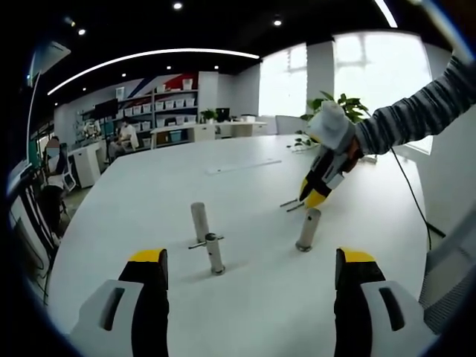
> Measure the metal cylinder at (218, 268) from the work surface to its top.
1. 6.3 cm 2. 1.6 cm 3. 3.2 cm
1
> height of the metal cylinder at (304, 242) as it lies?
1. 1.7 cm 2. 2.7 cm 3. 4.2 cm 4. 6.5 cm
4
